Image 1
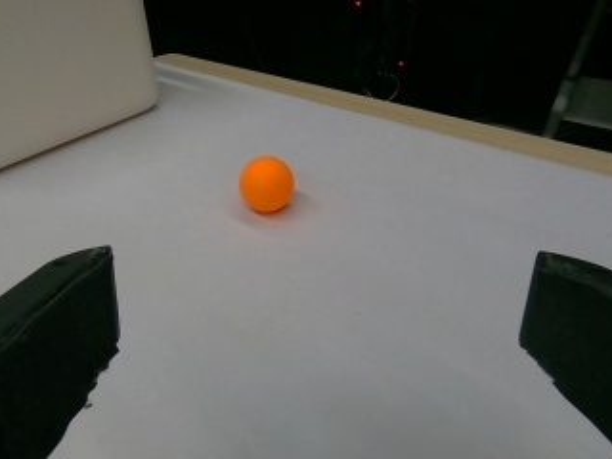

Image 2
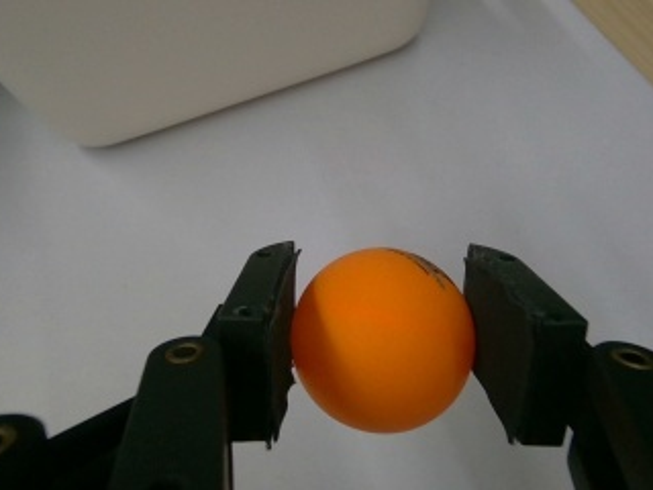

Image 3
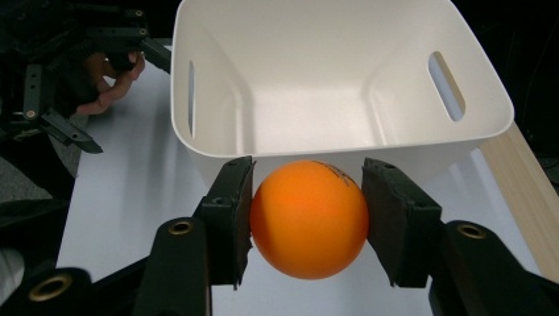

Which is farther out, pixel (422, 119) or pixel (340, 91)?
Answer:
pixel (340, 91)
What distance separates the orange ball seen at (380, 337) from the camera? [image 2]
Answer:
7.2 cm
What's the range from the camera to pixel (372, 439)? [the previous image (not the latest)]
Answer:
19.4 cm
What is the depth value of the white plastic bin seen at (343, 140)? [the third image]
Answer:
37.1 cm
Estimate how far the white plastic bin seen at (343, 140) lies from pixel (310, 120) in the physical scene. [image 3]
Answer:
5.0 cm
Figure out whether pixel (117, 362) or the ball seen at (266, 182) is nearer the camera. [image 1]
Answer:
pixel (117, 362)
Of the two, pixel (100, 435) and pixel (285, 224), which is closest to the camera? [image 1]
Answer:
pixel (100, 435)
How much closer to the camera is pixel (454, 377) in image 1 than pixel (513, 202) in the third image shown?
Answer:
17.0 cm
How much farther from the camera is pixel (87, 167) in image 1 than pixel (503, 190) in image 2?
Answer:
12.1 cm
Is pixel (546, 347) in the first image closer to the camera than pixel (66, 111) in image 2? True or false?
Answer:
true
